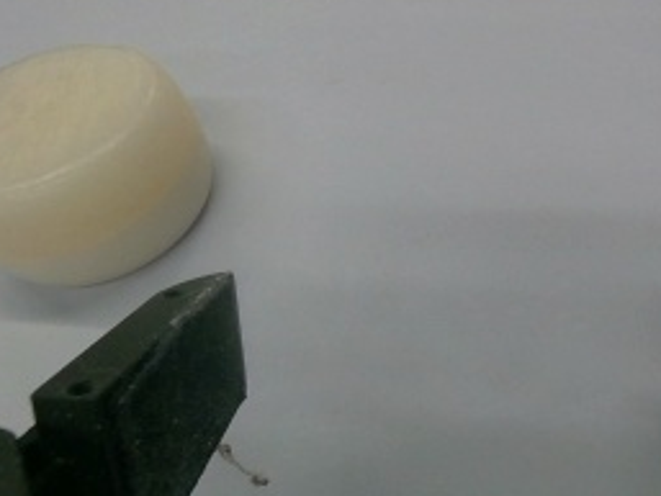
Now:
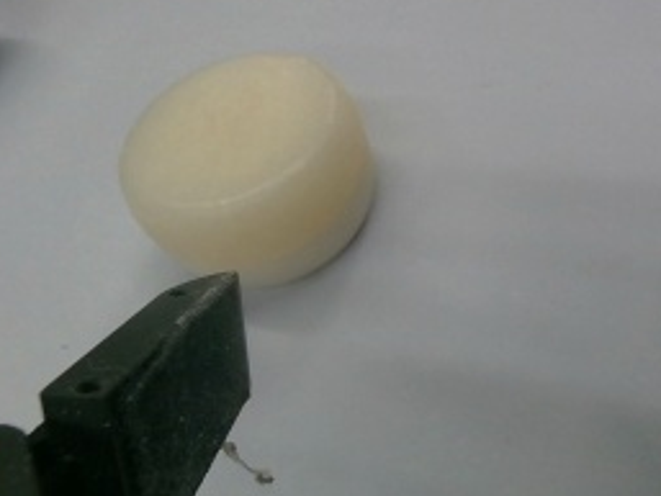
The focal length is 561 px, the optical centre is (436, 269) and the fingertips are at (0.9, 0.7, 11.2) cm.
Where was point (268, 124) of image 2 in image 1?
[82, 109]
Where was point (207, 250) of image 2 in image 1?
[15, 242]
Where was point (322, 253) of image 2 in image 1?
[153, 244]
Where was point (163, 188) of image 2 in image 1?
out of view
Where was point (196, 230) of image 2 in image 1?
out of view
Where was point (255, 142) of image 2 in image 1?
[67, 126]
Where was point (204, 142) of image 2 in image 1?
[11, 129]
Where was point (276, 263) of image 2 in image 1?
[98, 254]
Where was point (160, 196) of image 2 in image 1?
out of view
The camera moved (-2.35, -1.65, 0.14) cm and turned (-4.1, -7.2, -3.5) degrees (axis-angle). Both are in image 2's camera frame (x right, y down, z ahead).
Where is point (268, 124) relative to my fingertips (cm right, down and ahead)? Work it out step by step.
Same point in image 1: (82, 109)
Lens distortion: small
With the camera's turn undone = (82, 109) rotated by (4.1, 7.2, 3.5) degrees = (178, 58)
Shift in x = 178 - 268 = -90 px
Pixels from centre = 178 - 436 = -258 px
Depth = (focal length * move right - pixels from centre * move ahead) / shift = (561 * (-2.35) - (-258) * 0.14) / (-90) = (-1318.35 - (-36.12)) / (-90) = -1282.23 / (-90) = 14.2 cm
Right of the camera = (x - centre x) * depth / focal length = (268 - 436) * 14.2 / 561 = -4.3 cm
Down from the camera = (y - centre y) * depth / focal length = (124 - 269) * 14.2 / 561 = -3.7 cm
Offset = (right, down, depth) - fingertips = (-4.3, -3.7, 14.2) - (0.9, 0.7, 11.2) = (-5.2, -4.4, 3.0) cm
Between the fingers? no
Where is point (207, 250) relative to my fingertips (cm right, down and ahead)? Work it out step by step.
Same point in image 1: (15, 242)
Lens distortion: small
With the camera's turn undone = (15, 242) rotated by (4.1, 7.2, 3.5) degrees = (117, 183)
Shift in x = 117 - 207 = -90 px
Pixels from centre = 117 - 436 = -319 px
Depth = (focal length * move right - pixels from centre * move ahead) / shift = (561 * (-2.35) - (-319) * 0.14) / (-90) = (-1318.35 - (-44.66)) / (-90) = -1273.69 / (-90) = 14.2 cm
Right of the camera = (x - centre x) * depth / focal length = (207 - 436) * 14.2 / 561 = -5.8 cm
Down from the camera = (y - centre y) * depth / focal length = (250 - 269) * 14.2 / 561 = -0.5 cm
Offset = (right, down, depth) - fingertips = (-5.8, -0.5, 14.2) - (0.9, 0.7, 11.2) = (-6.7, -1.2, 3.0) cm
Between the fingers? no
